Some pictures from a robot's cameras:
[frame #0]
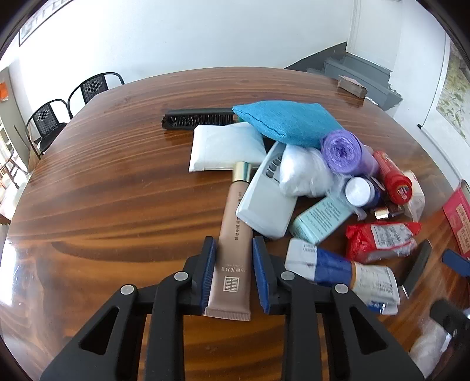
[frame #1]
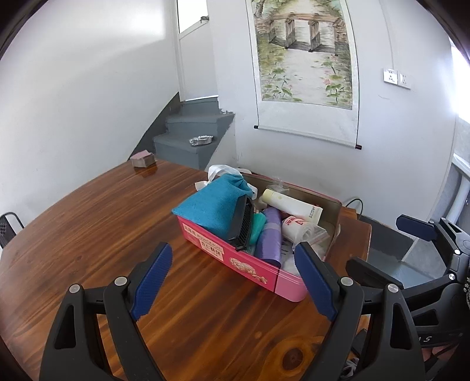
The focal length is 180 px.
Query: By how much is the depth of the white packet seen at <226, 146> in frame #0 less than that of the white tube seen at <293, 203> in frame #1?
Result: 12.4 centimetres
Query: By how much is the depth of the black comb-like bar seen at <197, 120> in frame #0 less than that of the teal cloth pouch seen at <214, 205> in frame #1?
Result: 7.1 centimetres
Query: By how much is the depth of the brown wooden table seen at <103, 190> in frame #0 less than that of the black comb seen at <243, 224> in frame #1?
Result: 7.4 centimetres
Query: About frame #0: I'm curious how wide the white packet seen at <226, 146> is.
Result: 6.5 centimetres
